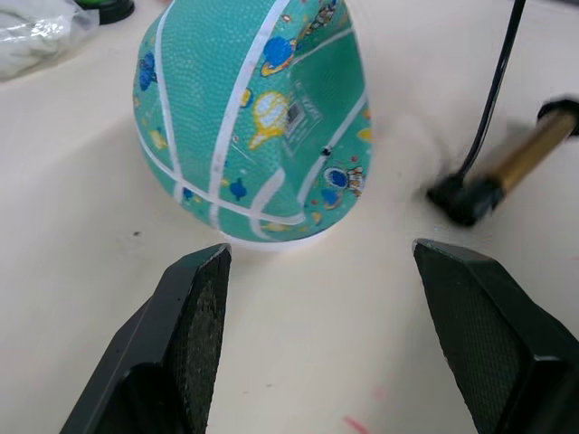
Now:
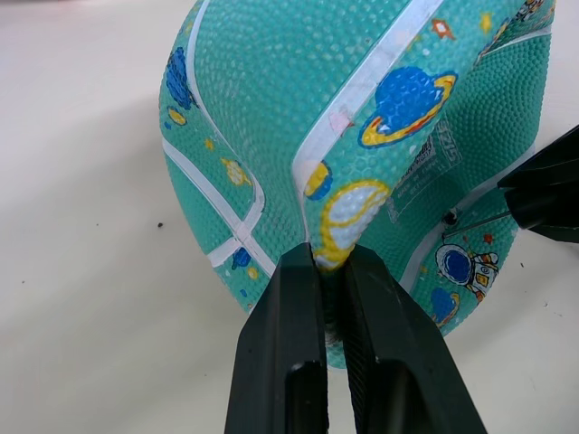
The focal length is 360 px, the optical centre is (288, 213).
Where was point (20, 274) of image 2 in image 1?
[13, 313]
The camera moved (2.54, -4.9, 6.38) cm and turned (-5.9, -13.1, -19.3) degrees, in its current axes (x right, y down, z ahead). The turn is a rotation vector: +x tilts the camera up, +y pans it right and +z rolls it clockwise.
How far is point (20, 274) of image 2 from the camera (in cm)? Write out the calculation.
In image 1: (13, 313)
Lens distortion: small
Corrected for the turn = (13, 313) rotated by (5.9, 13.1, 19.3) degrees = (118, 194)
Disparity in x = 118 − 20 = 98 px
Pixels from centre = 118 − 288 = -170 px
Depth = (focal length × move right − pixels from centre × move ahead) / disparity = (360 × 2.54 − (-170) × 6.38) / 98 = (914.4 − (-1084.6)) / 98 = 1999 / 98 = 20.4 cm
